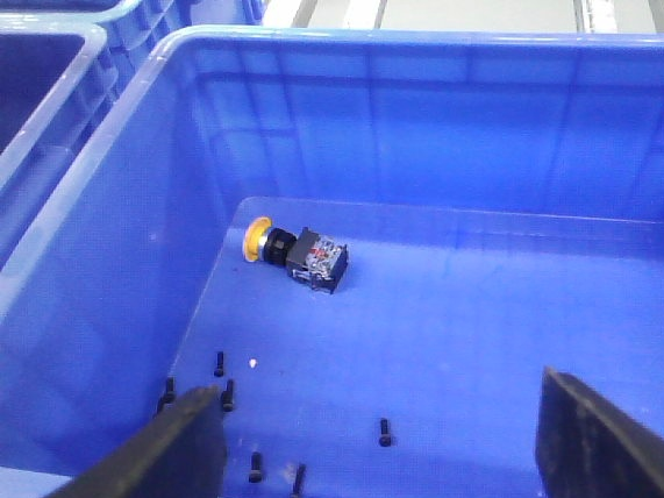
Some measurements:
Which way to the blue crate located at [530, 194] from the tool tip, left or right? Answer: I'd say right.
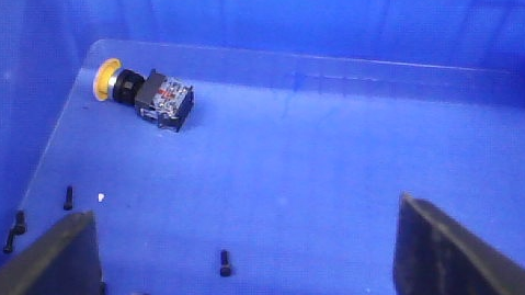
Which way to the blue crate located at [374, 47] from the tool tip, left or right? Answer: I'd say right.
